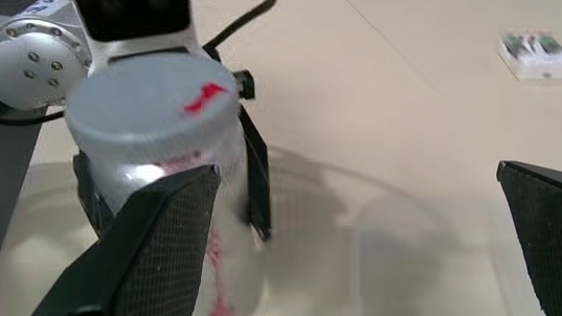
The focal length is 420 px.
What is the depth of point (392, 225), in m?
0.308
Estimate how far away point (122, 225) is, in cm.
6.8
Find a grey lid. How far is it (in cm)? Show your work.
Position in the image: (161, 106)
Opposite edges: (67, 121), (237, 94)
Size in pixels = sqrt((237 - 67)^2 + (121 - 94)^2) = 172 px
Actual size ≈ 4.8 cm
Depth = focal length * actual size / size in pixels = 420 * 4.8 / 172 = 11.7 cm
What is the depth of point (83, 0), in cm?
15.2
